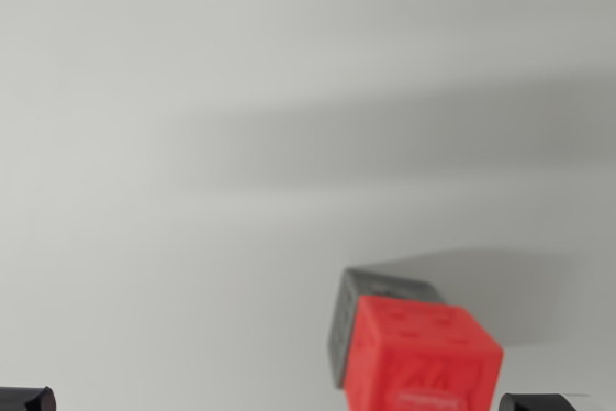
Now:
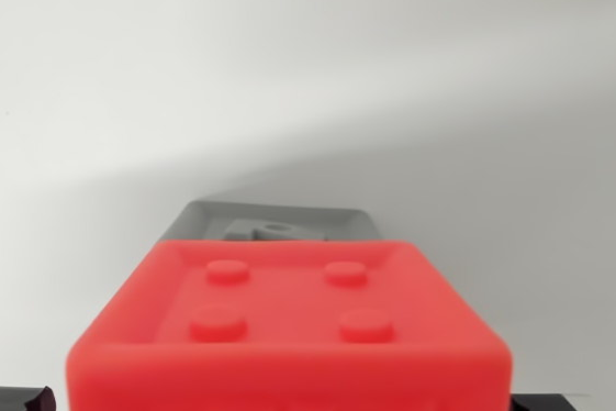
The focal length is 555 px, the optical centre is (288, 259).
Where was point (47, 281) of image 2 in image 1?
[264, 298]
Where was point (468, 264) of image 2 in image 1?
[477, 315]
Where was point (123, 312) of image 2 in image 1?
[381, 325]
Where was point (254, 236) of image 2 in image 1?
[386, 293]
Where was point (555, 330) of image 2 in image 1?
[516, 353]
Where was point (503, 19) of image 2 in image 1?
[508, 203]
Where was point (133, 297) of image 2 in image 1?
[379, 320]
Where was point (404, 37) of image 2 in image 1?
[461, 206]
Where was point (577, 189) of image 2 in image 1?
[534, 285]
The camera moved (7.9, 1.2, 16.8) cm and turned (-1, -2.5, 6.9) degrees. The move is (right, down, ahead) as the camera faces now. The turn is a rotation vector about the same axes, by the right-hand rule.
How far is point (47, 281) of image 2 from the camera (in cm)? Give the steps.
In image 1: (264, 298)
Lens distortion: small
With the camera's turn undone = (264, 298) rotated by (1, 2.5, -6.9) degrees = (292, 289)
Shift in x = 292 - 47 = 245 px
Pixels from centre = 292 - 288 = 4 px
Depth = (focal length * move right - pixels from centre * move ahead) / shift = (555 * 7.9 - 4 * 16.8) / 245 = (4384.5 - 67.2) / 245 = 4317.3 / 245 = 17.6 cm
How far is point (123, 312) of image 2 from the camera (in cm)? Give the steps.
In image 1: (381, 325)
Lens distortion: small
With the camera's turn undone = (381, 325) rotated by (1, 2.5, -6.9) degrees = (413, 303)
Shift in x = 413 - 123 = 290 px
Pixels from centre = 413 - 288 = 125 px
Depth = (focal length * move right - pixels from centre * move ahead) / shift = (555 * 7.9 - 125 * 16.8) / 290 = (4384.5 - 2100) / 290 = 2284.5 / 290 = 7.9 cm
